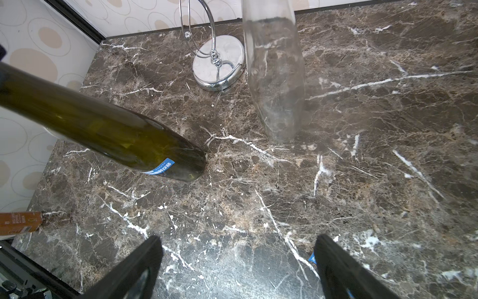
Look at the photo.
How far in the gripper's pointing direction does the blue label @ column 168, row 162 lie beyond the fingertips (centimeters)? A rough figure will do. Reply in plain English. -> I'd say 16 centimetres.
Compute the lateral displacement of the blue label @ column 168, row 162 from the center of the fingertips. Use centimeters. A rough figure will do. Reply in plain English. -> Around 11 centimetres left.
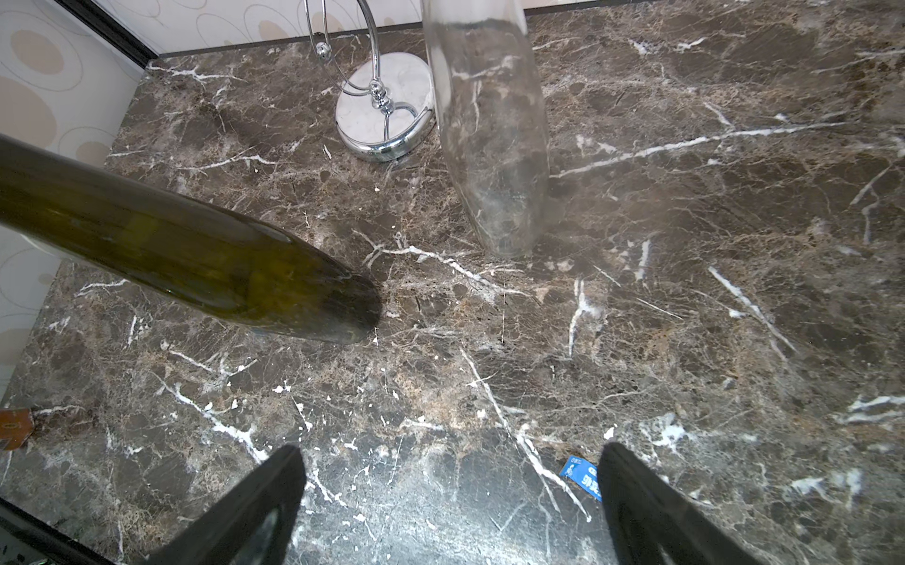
How far in the gripper's pointing direction does the blue label lie beyond the fingertips (centimeters)? A rough figure will do. Reply in plain English. -> I'd say 12 centimetres.
Compute the lateral displacement of the blue label from the center of the fingertips. Use centimeters. A rough figure will do. Reply in plain English. -> Around 11 centimetres right.
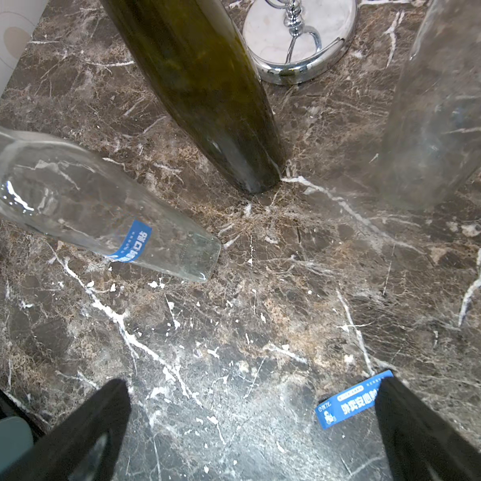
How far in the gripper's pointing direction does the bottle @ column 182, row 39 lie beyond the fingertips (centimeters)? A rough figure will do. Reply in plain English. -> I'd say 11 centimetres.
Compute the lateral displacement of the bottle @ column 182, row 39 from the center of the fingertips. Use centimeters. A rough figure will do. Reply in plain English. -> Around 4 centimetres left.
